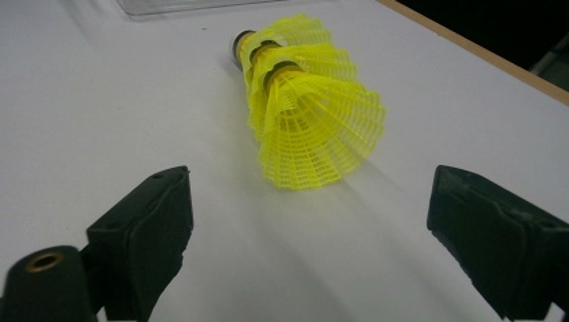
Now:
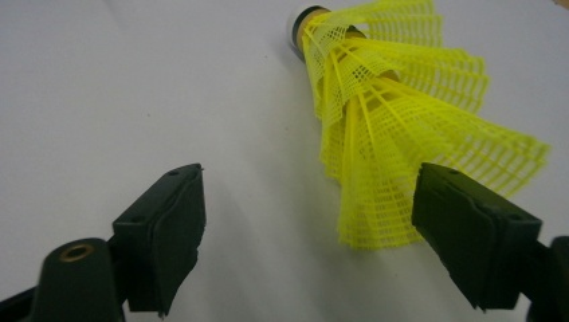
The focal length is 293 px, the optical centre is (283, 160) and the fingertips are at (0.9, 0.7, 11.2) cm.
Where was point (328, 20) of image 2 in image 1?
[255, 38]
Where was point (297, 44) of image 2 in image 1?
[237, 58]
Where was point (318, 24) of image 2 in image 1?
[249, 41]
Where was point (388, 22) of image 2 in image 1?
[298, 37]
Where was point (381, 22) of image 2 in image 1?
[294, 38]
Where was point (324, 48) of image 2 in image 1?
[251, 54]
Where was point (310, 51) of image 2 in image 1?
[243, 58]
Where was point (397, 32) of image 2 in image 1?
[305, 43]
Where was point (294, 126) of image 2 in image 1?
[235, 115]
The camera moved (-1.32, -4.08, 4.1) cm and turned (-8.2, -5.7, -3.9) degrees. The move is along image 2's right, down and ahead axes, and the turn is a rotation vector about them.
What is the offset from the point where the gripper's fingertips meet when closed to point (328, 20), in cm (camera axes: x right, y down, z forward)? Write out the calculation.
In image 1: (255, 38)
Lens distortion: small
Corrected for the turn = (255, 38) rotated by (8.2, 5.7, 3.9) degrees = (294, -15)
Parallax in y = -15 - 20 = -35 px
Pixels from centre = -15 - 160 = -175 px
Depth = (focal length * move down - pixels from centre * move ahead) / parallax = (293 * (-4.08) - (-175) * 4.1) / (-35) = (-1195.44 - (-717.5)) / (-35) = -477.94 / (-35) = 13.7 cm
Right of the camera = (x - centre x) * depth / focal length = (328 - 283) * 13.7 / 293 = 2.1 cm
Down from the camera = (y - centre y) * depth / focal length = (20 - 160) * 13.7 / 293 = -6.5 cm
From the fingertips = (right, down, depth) - fingertips = (2.1, -6.5, 13.7) - (0.9, 0.7, 11.2) = (1.2, -7.2, 2.5) cm
Between the fingers? no
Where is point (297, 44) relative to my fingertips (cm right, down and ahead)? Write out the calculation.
In image 1: (237, 58)
Lens distortion: small
Corrected for the turn = (237, 58) rotated by (8.2, 5.7, 3.9) degrees = (273, 7)
Parallax in y = 7 - 44 = -37 px
Pixels from centre = 7 - 160 = -153 px
Depth = (focal length * move down - pixels from centre * move ahead) / parallax = (293 * (-4.08) - (-153) * 4.1) / (-37) = (-1195.44 - (-627.3)) / (-37) = -568.14 / (-37) = 15.4 cm
Right of the camera = (x - centre x) * depth / focal length = (297 - 283) * 15.4 / 293 = 0.7 cm
Down from the camera = (y - centre y) * depth / focal length = (44 - 160) * 15.4 / 293 = -6.1 cm
From the fingertips = (right, down, depth) - fingertips = (0.7, -6.1, 15.4) - (0.9, 0.7, 11.2) = (-0.2, -6.8, 4.2) cm
Between the fingers? no
